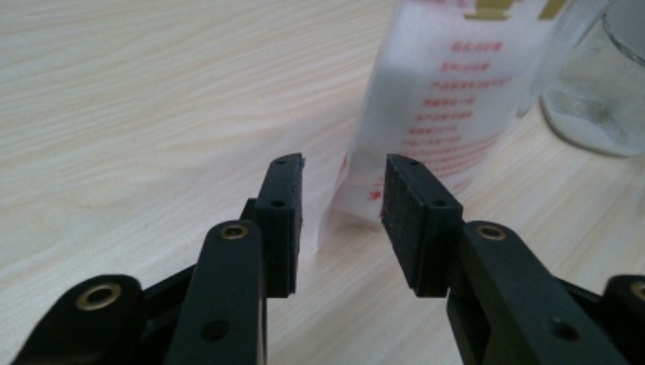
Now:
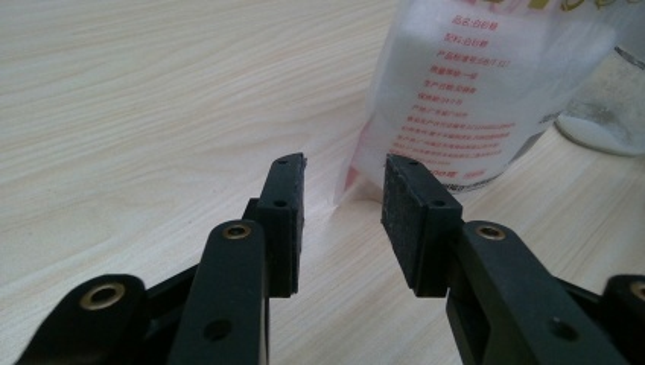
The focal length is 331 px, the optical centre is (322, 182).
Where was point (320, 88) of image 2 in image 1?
[299, 79]
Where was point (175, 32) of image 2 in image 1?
[145, 15]
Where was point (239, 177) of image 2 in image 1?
[205, 176]
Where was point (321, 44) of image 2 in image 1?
[304, 31]
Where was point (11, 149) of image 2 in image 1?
out of view
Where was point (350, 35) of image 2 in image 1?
[335, 22]
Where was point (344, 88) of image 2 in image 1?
[325, 80]
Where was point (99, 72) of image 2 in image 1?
[56, 57]
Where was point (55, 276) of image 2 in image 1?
out of view
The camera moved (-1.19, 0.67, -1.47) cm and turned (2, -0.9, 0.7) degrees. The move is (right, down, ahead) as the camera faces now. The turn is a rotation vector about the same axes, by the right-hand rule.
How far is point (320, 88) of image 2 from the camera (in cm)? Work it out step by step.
In image 1: (299, 79)
Lens distortion: small
Corrected for the turn = (299, 79) rotated by (-2, 0.9, -0.7) degrees = (303, 92)
Disparity in x = 303 - 320 = -17 px
Pixels from centre = 303 - 322 = -19 px
Depth = (focal length × move right - pixels from centre × move ahead) / disparity = (331 × (-1.19) - (-19) × (-1.47)) / (-17) = (-393.89 - 27.93) / (-17) = -421.82 / (-17) = 24.8 cm
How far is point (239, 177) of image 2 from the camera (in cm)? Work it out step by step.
In image 1: (205, 176)
Lens distortion: small
Corrected for the turn = (205, 176) rotated by (-2, 0.9, -0.7) degrees = (211, 189)
Disparity in x = 211 - 239 = -28 px
Pixels from centre = 211 - 322 = -111 px
Depth = (focal length × move right - pixels from centre × move ahead) / disparity = (331 × (-1.19) - (-111) × (-1.47)) / (-28) = (-393.89 - 163.17) / (-28) = -557.06 / (-28) = 19.9 cm
